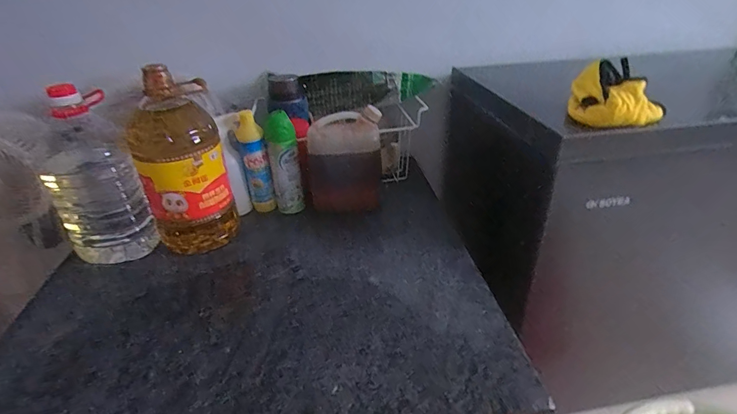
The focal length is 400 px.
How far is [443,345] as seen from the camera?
61.0 cm

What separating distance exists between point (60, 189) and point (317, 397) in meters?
0.629

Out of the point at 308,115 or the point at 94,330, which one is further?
the point at 308,115

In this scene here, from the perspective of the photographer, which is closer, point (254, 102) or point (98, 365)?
point (98, 365)

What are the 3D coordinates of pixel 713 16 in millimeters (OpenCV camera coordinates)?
(1119, -619, 1309)

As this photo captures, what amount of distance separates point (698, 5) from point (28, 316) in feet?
6.378

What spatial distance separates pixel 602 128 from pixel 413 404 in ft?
1.782

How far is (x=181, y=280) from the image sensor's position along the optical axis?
0.769 meters

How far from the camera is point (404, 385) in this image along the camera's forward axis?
55.1 cm

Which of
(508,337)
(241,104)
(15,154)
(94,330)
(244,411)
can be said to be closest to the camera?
(244,411)

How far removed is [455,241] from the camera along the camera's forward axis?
0.842 metres

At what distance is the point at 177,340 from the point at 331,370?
0.264 meters

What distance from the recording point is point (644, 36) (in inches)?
53.68

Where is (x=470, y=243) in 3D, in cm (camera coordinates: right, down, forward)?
(25.3, 9.1, 100.4)

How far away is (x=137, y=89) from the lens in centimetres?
82.9

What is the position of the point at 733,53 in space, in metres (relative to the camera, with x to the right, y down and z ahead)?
(1.224, -0.517, 1.354)

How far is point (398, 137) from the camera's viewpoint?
1.091m

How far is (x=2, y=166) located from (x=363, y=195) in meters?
0.807

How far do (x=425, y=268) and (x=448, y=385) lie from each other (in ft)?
0.815

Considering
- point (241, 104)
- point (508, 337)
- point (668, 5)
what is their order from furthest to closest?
point (668, 5) → point (241, 104) → point (508, 337)

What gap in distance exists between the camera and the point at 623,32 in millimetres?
1380

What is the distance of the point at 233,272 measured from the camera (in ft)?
2.519
